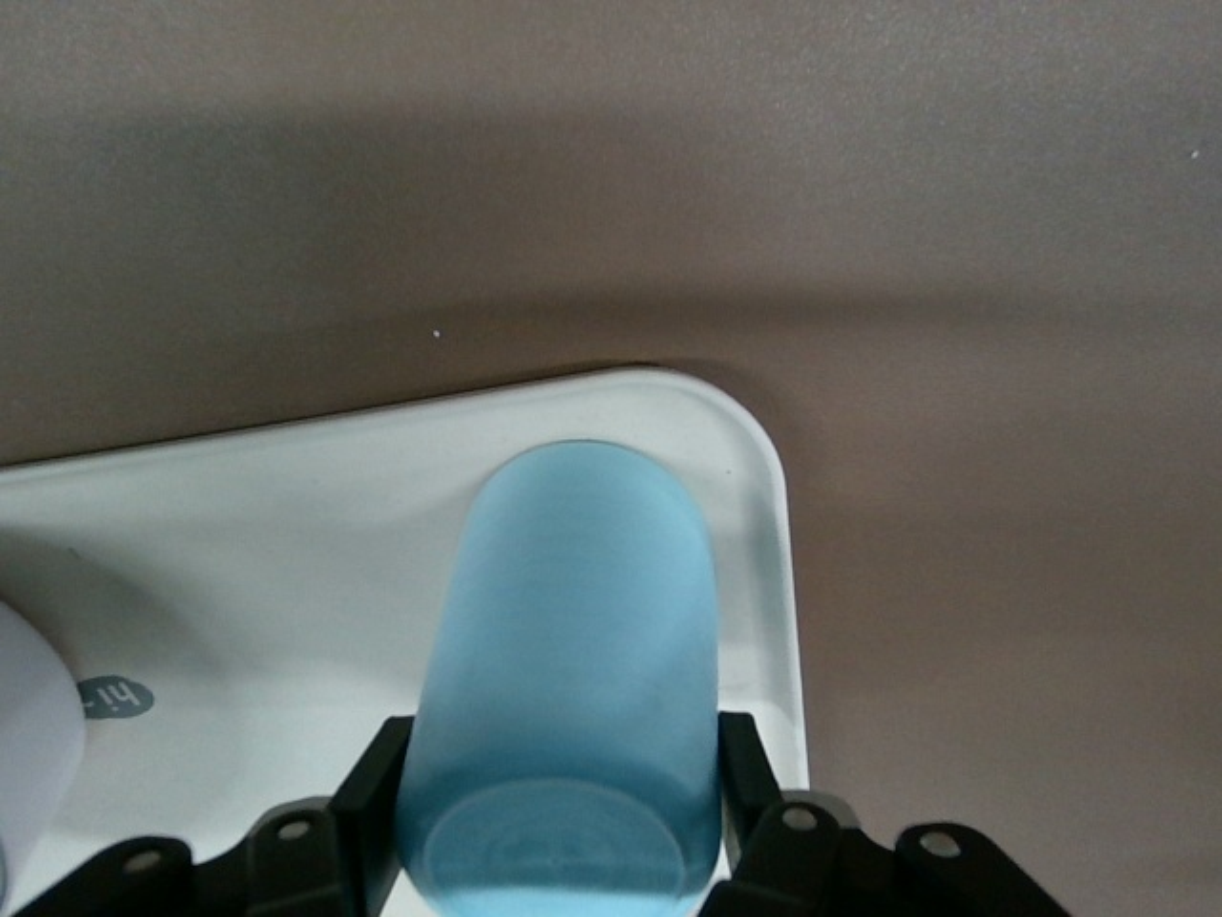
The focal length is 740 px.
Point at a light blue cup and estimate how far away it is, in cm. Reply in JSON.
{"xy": [558, 793], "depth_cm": 11.5}
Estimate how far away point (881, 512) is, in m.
0.189
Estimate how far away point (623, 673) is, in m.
0.128
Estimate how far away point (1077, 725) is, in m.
0.219
